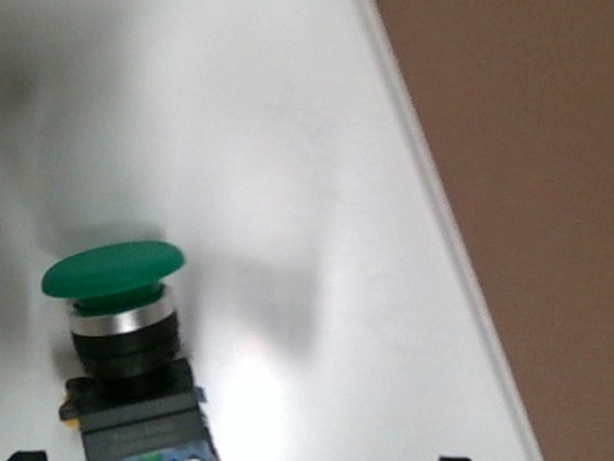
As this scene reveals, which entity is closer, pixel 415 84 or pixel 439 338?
pixel 439 338

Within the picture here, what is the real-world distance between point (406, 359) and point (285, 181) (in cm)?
8.8

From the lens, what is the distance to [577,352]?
330 millimetres

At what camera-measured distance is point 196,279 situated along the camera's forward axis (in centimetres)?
24.4

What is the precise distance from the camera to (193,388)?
0.216 metres

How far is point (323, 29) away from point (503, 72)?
100 mm

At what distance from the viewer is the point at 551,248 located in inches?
12.57

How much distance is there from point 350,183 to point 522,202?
10.5 centimetres

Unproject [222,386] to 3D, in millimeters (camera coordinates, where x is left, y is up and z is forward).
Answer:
(32, -59, 250)

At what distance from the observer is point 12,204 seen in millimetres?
228

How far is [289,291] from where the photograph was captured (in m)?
0.253

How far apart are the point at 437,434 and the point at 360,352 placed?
5.2cm

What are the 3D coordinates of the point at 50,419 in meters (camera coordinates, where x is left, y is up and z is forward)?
(0.093, -0.068, 0.235)

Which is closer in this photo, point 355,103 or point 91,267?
point 91,267

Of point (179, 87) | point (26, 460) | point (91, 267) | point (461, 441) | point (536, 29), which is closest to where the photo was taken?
point (26, 460)

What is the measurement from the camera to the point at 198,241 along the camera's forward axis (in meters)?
0.243

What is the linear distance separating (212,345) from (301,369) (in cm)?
3.6

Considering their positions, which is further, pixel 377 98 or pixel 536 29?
pixel 536 29

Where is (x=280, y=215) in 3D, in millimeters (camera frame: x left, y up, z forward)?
(10, 5, 247)

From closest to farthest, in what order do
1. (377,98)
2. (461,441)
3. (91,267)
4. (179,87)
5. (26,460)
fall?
(26,460), (91,267), (179,87), (377,98), (461,441)

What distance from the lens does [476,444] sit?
28.4 cm

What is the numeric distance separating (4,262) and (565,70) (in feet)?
0.839

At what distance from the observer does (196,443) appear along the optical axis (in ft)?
0.701
